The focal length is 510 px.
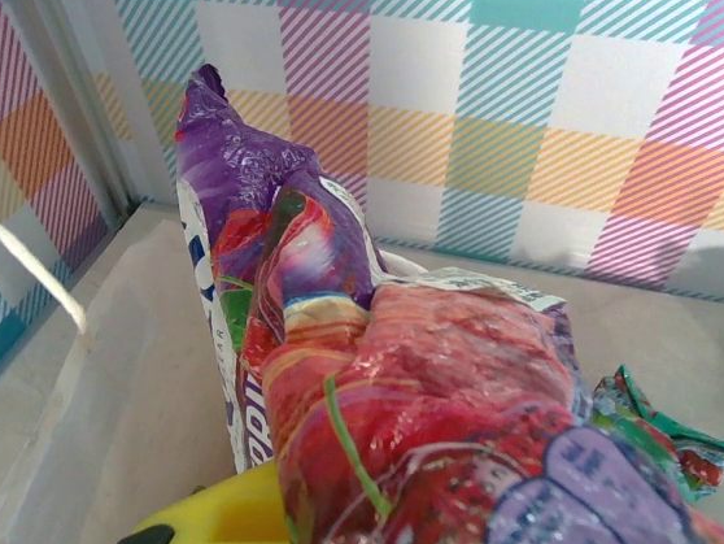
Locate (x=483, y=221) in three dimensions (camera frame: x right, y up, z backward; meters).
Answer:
(0.138, 0.058, -0.586)

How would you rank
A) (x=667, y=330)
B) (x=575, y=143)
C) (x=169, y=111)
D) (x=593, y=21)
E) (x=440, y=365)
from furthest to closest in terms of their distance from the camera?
(x=169, y=111), (x=667, y=330), (x=575, y=143), (x=593, y=21), (x=440, y=365)

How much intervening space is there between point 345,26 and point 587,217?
0.315 metres

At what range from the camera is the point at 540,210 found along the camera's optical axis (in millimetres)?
558

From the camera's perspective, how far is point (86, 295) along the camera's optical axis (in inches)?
22.03

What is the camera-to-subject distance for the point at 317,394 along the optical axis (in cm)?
6.4

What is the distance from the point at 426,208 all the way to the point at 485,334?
0.532m

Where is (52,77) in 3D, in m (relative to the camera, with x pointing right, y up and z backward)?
(-0.342, 0.215, -0.552)

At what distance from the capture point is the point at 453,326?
0.234 ft

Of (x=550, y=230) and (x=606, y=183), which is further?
(x=550, y=230)

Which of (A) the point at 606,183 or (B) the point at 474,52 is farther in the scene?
(A) the point at 606,183

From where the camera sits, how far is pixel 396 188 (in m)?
0.585

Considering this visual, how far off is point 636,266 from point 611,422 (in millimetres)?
234

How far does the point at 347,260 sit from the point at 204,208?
3.5cm

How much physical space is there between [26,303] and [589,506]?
673 millimetres

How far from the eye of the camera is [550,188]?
21.09 inches

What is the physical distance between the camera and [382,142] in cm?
54.7

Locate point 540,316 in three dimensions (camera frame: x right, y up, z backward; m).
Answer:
(0.028, -0.007, -0.079)

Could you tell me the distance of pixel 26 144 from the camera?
0.544 m

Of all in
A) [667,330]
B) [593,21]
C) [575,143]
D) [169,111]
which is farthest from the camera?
[169,111]

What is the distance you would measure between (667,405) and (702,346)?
9.1 centimetres

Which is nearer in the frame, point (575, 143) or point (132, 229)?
point (575, 143)

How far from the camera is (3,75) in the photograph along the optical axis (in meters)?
0.503
